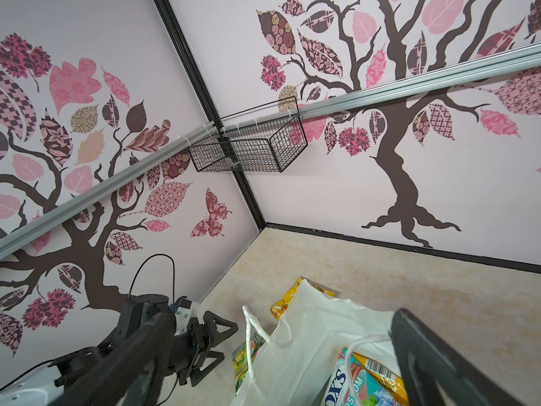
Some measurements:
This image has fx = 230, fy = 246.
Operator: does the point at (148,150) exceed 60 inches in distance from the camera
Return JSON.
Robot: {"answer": false}
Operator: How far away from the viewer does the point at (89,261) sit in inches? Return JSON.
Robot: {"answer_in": 24.5}
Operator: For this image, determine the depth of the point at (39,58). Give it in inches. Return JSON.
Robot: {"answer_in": 20.6}
